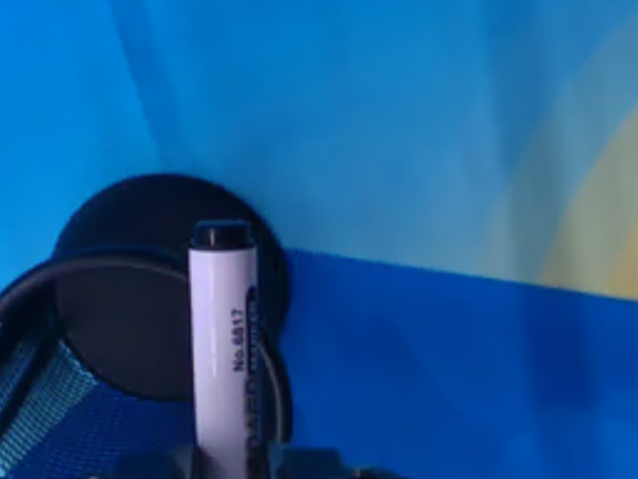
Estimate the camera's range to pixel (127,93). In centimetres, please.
It's 37.1 cm away.
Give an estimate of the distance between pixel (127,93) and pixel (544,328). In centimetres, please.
The distance is about 16.6 cm.
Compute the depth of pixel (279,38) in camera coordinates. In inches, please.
14.5 in.
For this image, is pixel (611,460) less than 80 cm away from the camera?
yes
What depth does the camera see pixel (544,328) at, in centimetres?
That's 40.1 cm.
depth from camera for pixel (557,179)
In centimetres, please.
38.7 cm.
